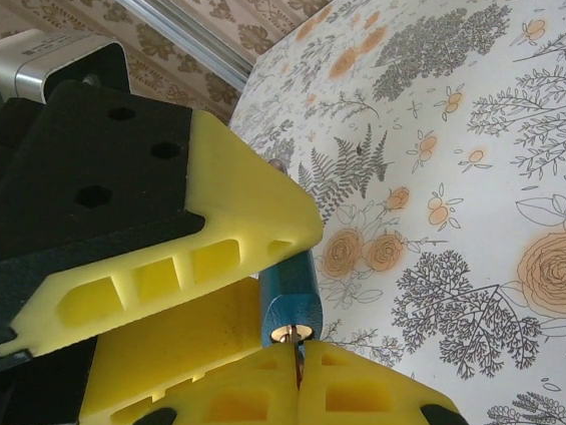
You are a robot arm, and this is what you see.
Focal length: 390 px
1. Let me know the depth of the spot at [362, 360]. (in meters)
0.079 m
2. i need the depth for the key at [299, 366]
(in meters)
0.078 m
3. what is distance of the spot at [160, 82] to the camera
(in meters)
0.682 m
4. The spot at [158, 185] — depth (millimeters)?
70 mm
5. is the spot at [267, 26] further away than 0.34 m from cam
yep
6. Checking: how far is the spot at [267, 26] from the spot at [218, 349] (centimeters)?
65.0 cm
